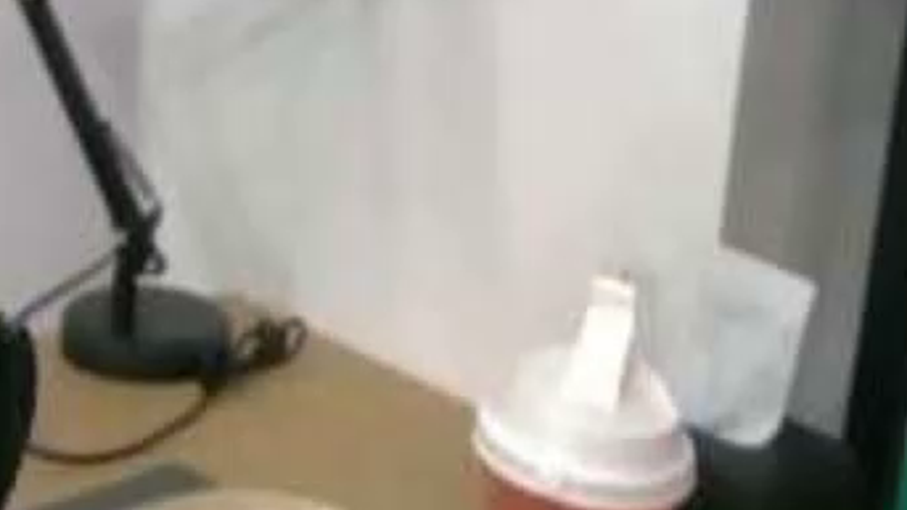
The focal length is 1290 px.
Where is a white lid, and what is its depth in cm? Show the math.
Position in the image: (588, 432)
Opposite edges: (536, 355), (689, 489)
Apparent size = √((689 - 536)² + (489 - 355)²) = 203 px
Physical size ≈ 7.6 cm
Depth = focal length · physical size / apparent size = 1290 · 7.6 / 203 = 48.3 cm
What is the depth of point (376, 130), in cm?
118.0
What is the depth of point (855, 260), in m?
1.16
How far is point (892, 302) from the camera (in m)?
0.99
